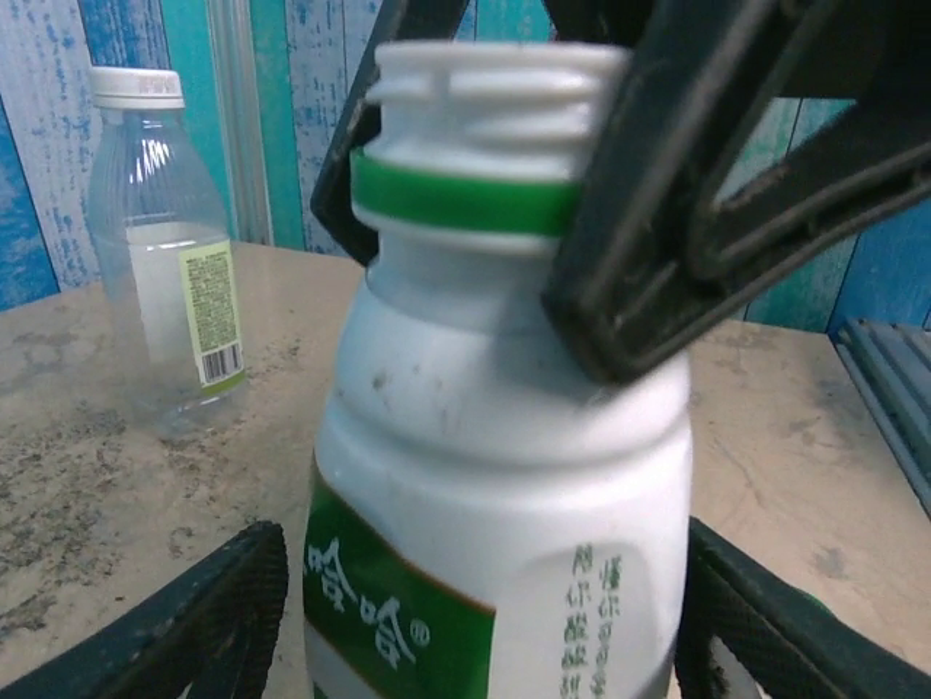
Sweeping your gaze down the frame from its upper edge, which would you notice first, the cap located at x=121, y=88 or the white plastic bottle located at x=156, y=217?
The cap.
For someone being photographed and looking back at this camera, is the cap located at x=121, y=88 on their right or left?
Right.
